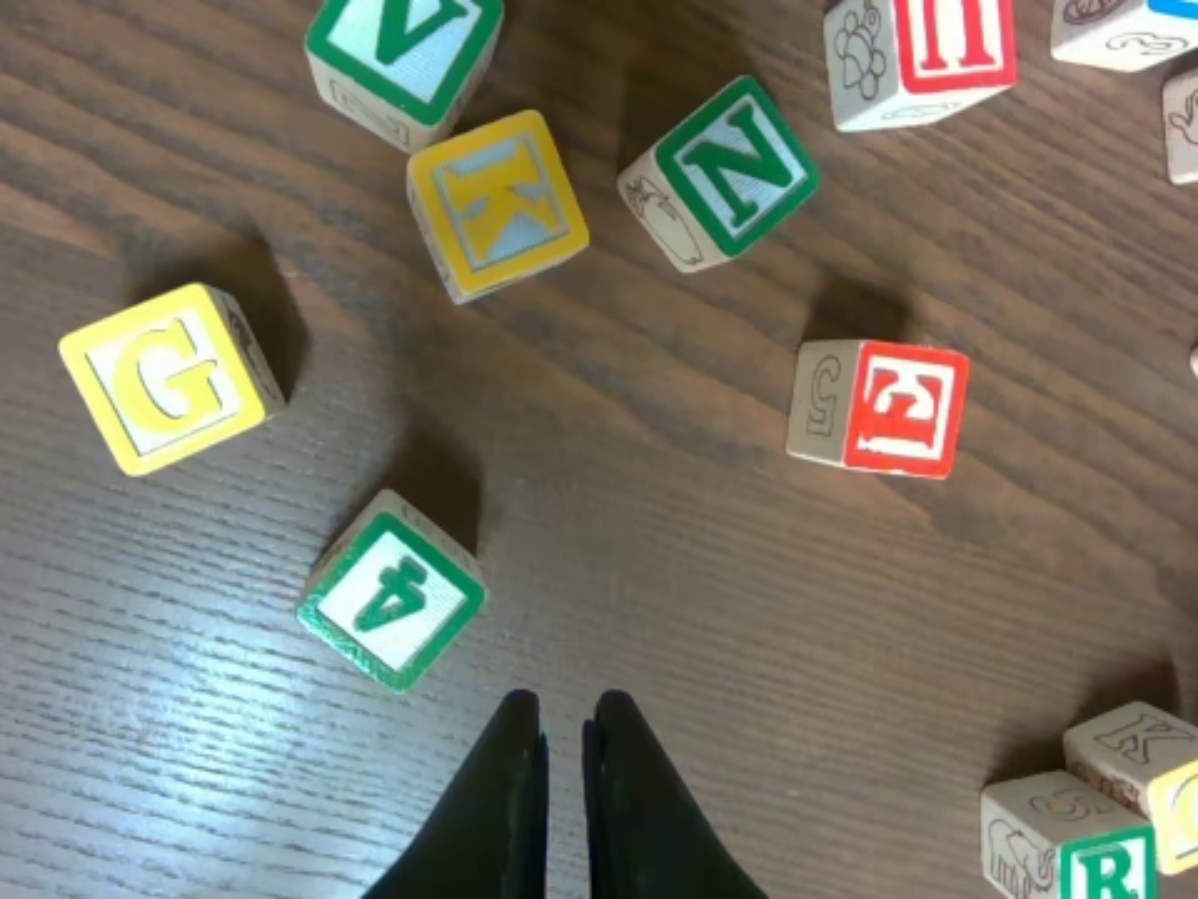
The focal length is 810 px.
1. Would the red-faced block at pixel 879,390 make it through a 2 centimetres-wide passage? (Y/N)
N.
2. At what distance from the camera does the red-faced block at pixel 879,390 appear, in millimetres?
Its depth is about 187 millimetres.
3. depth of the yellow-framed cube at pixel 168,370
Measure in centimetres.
The yellow-framed cube at pixel 168,370 sits about 16 centimetres away.
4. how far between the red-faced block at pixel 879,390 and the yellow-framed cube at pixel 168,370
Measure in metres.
Roughly 0.15 metres.
